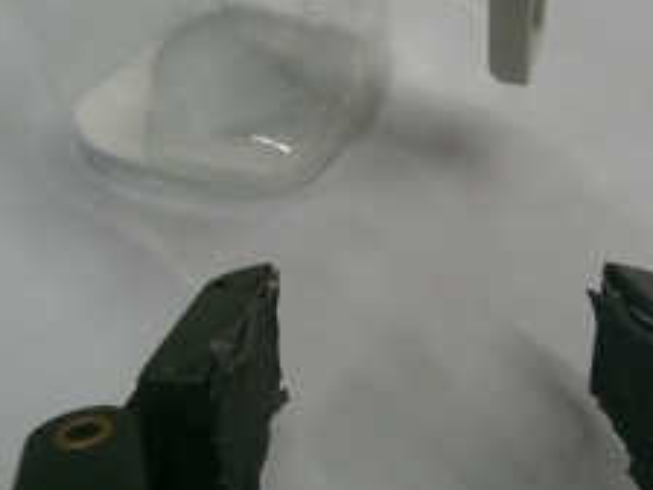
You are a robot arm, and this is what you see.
Along the viewing direction, how far away is the spot at (639, 94)? Report lengths in m.
=> The spot at (639, 94) sits about 0.155 metres away.
Along the viewing direction, how far away is the spot at (357, 386)? Report lengths in m.
=> The spot at (357, 386) sits about 0.118 metres away.
Along the viewing direction, how far away is the spot at (584, 278)? Report lengths in m.
=> The spot at (584, 278) sits about 0.125 metres away.
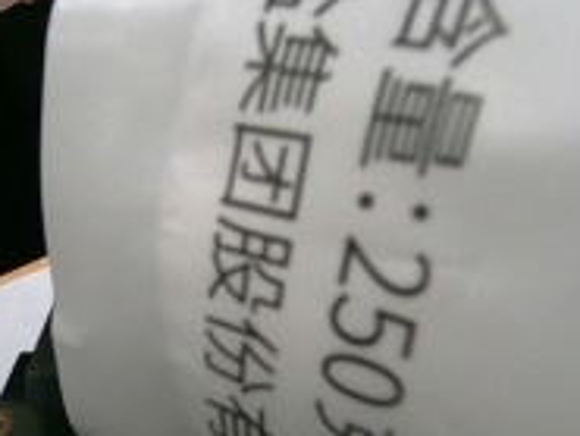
Along the viewing direction, how far away is the spot at (522, 167)? Report lengths in m.
=> The spot at (522, 167) sits about 0.051 metres away.
Along the viewing direction, how far away is the spot at (142, 236)? Report lengths in m.
=> The spot at (142, 236) sits about 0.066 metres away.
Along the viewing direction, how far away is the spot at (158, 202)? Report lengths in m.
=> The spot at (158, 202) sits about 0.064 metres away.
